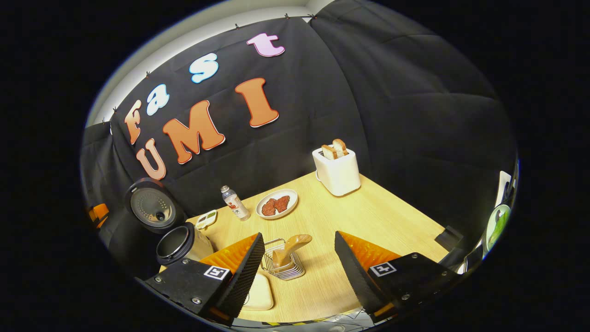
Q: Which sits further from the lens, the point at x=320, y=125 or the bottle @ x=234, y=203? (Use 'NOT_FOUND' if it's out of view.)
A: The point at x=320, y=125
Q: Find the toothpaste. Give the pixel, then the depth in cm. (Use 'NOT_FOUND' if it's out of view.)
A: NOT_FOUND
Q: Could you tell me how far apart the white toaster @ x=337, y=171 and the point at x=179, y=208 really are? [cm]
(Use 'NOT_FOUND' if it's out of view.)
A: 58.2 cm
